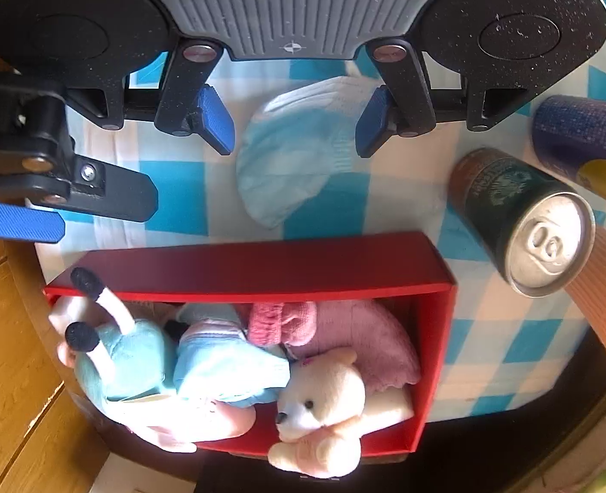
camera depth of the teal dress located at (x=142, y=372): 16 centimeters
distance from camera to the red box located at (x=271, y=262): 20 centimeters
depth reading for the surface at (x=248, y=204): 20 centimeters
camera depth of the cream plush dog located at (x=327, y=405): 21 centimeters
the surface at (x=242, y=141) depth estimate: 19 centimeters
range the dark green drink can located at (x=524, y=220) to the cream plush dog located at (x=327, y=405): 17 centimeters
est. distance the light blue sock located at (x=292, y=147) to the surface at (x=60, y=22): 15 centimeters
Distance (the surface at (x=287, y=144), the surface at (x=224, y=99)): 5 centimeters
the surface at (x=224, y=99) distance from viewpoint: 19 centimeters
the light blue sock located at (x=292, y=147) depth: 18 centimeters
